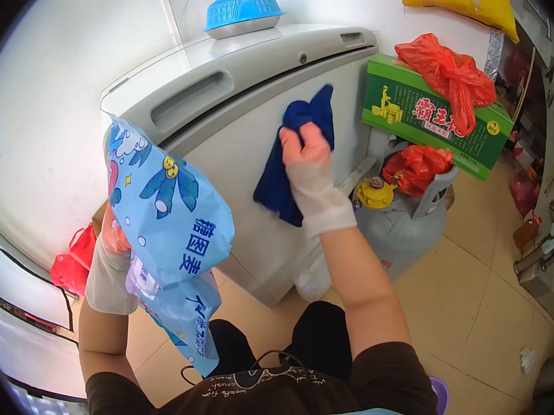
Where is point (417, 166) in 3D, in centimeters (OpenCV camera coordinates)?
(32.3, -9.8, 40.7)

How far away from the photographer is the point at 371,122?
453mm

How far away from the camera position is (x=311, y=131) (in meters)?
0.300

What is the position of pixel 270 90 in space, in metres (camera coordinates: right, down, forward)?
(-0.011, -0.160, 0.261)

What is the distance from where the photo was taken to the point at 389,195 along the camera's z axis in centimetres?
41.1

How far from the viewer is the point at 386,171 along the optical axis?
49.2 centimetres

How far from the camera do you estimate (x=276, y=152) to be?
32.5cm

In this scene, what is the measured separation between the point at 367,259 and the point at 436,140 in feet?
1.041

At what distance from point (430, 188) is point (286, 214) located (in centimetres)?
31.2

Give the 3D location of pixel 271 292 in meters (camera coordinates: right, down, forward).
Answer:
(-0.024, 0.314, 0.747)

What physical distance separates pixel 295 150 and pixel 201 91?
6.21 inches

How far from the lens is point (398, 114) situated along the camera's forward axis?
0.387 m

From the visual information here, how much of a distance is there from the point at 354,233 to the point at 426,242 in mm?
320

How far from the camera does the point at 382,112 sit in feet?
1.351

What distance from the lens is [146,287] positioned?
17.8 centimetres

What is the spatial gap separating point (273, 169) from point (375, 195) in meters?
0.229

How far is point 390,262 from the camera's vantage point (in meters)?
0.551
